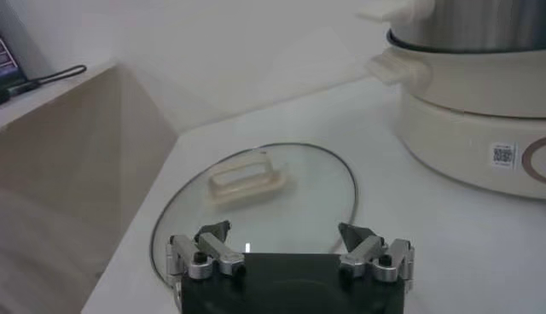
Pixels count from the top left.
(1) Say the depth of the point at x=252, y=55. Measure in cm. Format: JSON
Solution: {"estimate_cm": 59.8}
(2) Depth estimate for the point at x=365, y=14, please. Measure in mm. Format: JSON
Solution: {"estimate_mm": 259}
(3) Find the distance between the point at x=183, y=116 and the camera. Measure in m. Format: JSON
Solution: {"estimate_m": 0.667}
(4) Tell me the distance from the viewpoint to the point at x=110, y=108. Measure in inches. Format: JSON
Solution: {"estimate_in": 25.7}
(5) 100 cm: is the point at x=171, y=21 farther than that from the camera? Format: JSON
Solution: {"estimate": false}
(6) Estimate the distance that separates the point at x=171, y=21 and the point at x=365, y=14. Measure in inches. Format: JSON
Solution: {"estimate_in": 17.5}
